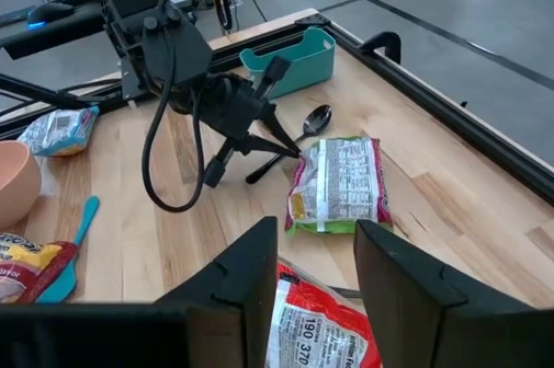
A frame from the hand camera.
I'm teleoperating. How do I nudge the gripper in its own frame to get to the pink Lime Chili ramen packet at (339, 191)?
4.7 centimeters right, 9.4 centimeters down, 24.6 centimeters forward.

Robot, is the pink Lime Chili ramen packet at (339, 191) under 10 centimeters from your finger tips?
No.

